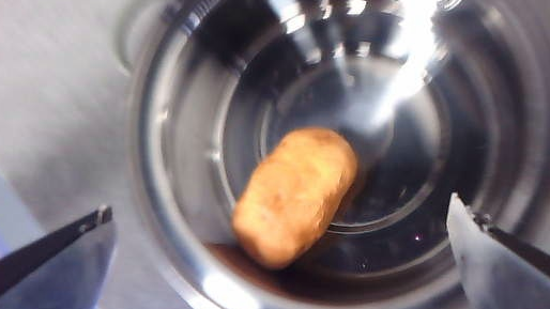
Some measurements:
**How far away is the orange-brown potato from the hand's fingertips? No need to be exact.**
The orange-brown potato is 0.15 meters away.

